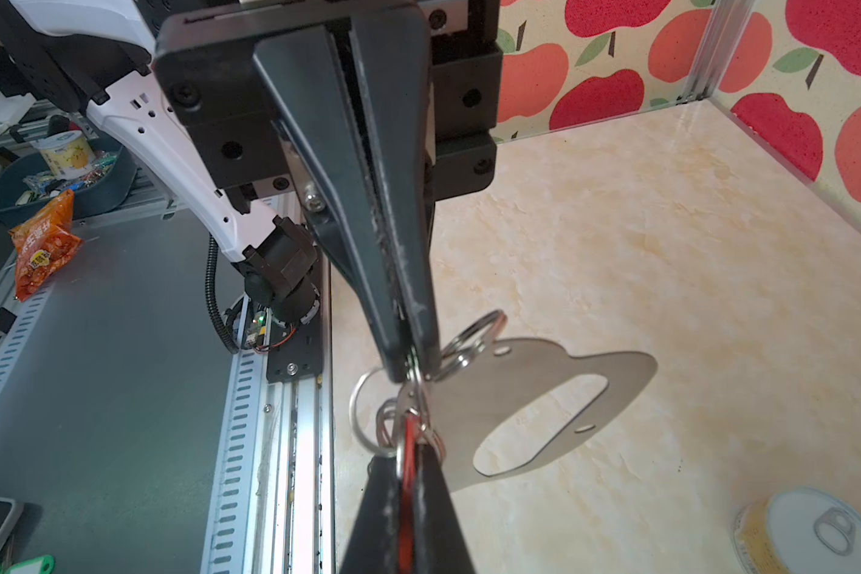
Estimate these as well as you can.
Report the distance the grey plate at (541, 392) lies ahead of the fingertips along the gripper's heading. In centimeters, please. Digits only.
1.9
Say the move that gets the fingers lined up with the grey plate at (541, 392). In centimeters, please. Digits only. Positive means right and down.
3.8, -0.2
